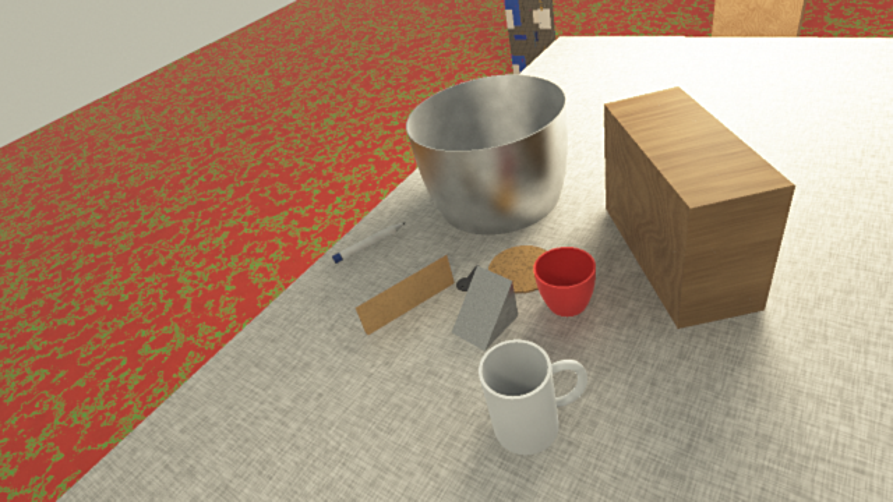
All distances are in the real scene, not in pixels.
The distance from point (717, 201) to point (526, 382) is 27 cm.
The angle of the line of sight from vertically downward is 51°.
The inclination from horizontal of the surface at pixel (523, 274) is 0°.
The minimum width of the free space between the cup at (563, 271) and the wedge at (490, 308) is 3 cm.
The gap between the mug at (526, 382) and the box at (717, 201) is 15 cm.
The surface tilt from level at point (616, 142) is 90°.
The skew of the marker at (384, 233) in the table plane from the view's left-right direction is 31°.
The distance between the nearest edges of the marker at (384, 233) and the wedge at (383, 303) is 16 cm.
